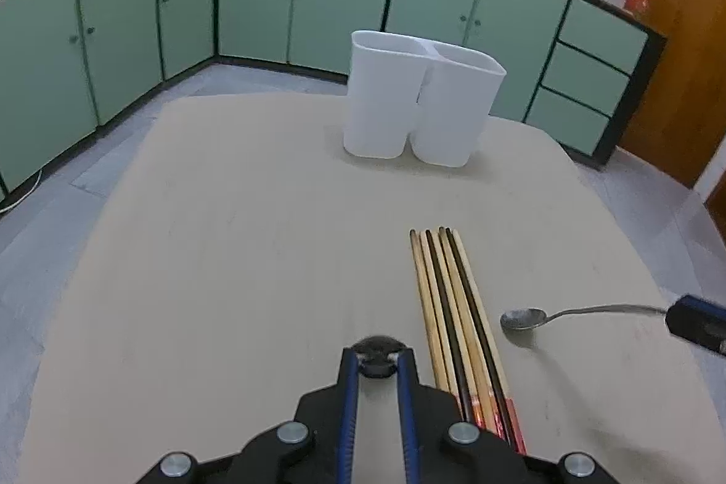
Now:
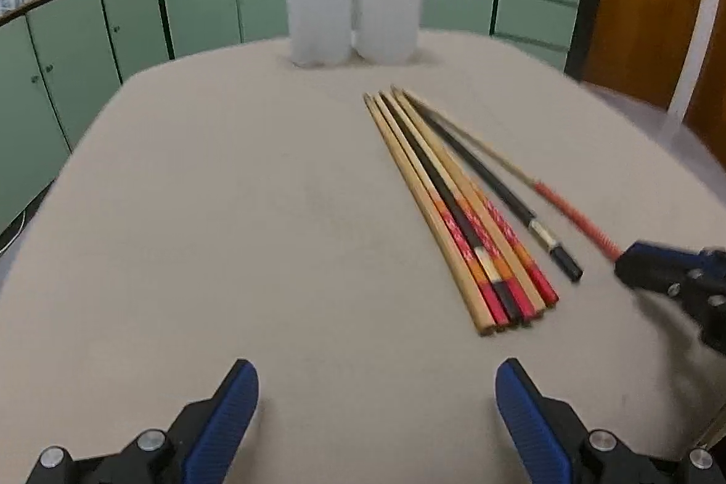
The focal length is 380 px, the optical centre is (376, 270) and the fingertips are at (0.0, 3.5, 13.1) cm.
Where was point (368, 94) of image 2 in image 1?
[415, 230]
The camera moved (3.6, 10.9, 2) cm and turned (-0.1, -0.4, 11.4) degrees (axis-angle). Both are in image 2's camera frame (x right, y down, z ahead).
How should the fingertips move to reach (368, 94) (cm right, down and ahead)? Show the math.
Same point in image 1: (415, 230)
Lens distortion: too large to triangulate
Depth by eye: about 30.9 cm
Right of the camera: about -0.8 cm
Down from the camera: about -15.5 cm
From the fingertips = (right, down, depth) - fingertips = (-0.8, -15.5, 30.9) - (0.0, 3.5, 13.1) = (-0.8, -19.0, 17.8) cm
Would the fingertips close on that exact spot? no
